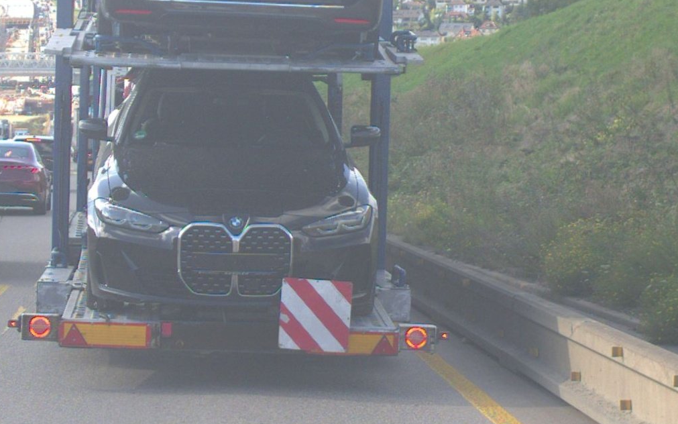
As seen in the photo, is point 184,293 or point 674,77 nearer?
point 184,293

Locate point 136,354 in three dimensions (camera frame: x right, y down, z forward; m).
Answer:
(-1.21, 0.85, 13.74)

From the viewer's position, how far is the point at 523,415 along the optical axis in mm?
13353

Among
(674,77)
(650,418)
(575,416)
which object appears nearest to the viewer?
(650,418)

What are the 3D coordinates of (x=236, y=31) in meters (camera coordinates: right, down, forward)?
(-0.64, -1.11, 14.23)

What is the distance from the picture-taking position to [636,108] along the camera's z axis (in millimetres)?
49729

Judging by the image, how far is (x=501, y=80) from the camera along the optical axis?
233ft

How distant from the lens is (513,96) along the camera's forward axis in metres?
62.8

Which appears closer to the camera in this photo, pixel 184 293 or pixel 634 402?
pixel 634 402

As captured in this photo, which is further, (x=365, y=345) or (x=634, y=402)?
(x=365, y=345)

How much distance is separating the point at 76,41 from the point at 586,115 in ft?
126

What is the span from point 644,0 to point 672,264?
4907 cm

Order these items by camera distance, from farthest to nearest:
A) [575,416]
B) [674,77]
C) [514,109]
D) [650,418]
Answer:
1. [514,109]
2. [674,77]
3. [575,416]
4. [650,418]

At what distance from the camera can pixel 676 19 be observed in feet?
194

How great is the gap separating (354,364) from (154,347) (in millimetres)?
1201

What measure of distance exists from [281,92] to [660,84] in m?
35.1

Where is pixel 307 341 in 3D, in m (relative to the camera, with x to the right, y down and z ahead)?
(-0.19, 0.76, 13.58)

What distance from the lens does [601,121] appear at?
48.7m

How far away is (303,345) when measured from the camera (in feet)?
43.8

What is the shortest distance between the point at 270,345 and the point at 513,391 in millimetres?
1709

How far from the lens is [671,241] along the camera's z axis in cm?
2179

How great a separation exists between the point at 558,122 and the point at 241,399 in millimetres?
41731

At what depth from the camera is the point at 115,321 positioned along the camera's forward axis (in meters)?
14.0
